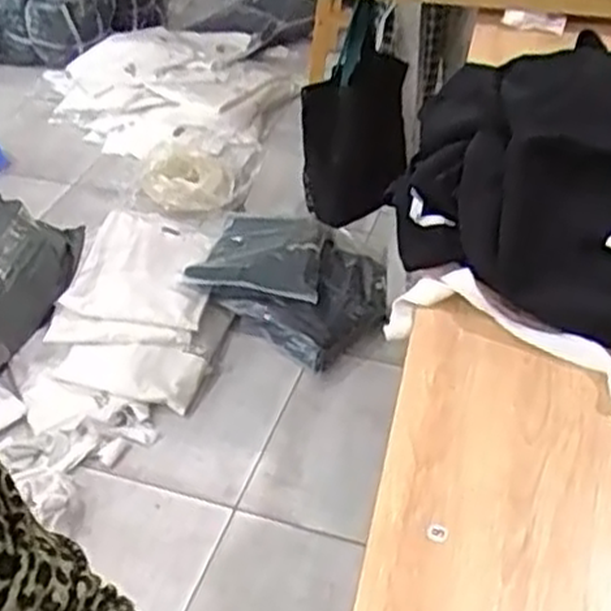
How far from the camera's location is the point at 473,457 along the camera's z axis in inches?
21.71

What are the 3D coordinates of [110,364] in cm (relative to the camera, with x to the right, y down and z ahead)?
(-36.2, 10.9, 158.5)

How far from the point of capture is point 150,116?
219.2 centimetres

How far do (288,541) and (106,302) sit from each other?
59.0cm

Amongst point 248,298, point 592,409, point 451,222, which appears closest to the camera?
point 592,409

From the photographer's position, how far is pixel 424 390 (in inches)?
23.64

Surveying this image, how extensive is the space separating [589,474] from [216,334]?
3.931 feet

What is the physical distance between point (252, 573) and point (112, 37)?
5.449 ft

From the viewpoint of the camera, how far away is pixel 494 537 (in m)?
0.504

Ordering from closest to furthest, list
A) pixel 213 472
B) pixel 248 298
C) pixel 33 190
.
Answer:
1. pixel 213 472
2. pixel 248 298
3. pixel 33 190

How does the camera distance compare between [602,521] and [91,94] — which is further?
[91,94]

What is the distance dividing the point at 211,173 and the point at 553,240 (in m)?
1.458

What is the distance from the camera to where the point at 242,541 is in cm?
135.7

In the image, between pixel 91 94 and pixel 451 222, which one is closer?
pixel 451 222

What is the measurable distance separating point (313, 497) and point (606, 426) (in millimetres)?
863

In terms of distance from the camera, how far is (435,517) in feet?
1.705

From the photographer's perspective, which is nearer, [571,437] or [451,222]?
[571,437]

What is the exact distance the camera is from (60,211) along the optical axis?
204.6cm

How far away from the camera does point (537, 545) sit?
0.498 metres

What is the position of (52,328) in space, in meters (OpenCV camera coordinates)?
(-0.482, 0.045, 1.627)

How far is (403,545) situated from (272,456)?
3.189 feet

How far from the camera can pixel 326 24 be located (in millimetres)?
2173

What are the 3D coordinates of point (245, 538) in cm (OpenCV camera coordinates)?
(-9.4, 36.6, 135.8)
